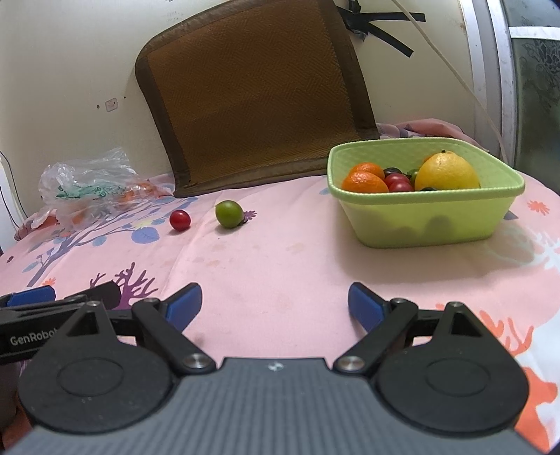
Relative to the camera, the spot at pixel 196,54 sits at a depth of 37.3 cm.
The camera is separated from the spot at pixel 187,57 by 37.6 cm.
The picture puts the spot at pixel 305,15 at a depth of 32.8 cm.
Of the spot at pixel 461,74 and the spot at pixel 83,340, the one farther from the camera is the spot at pixel 461,74.
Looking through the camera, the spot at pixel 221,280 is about 20.4 cm away.
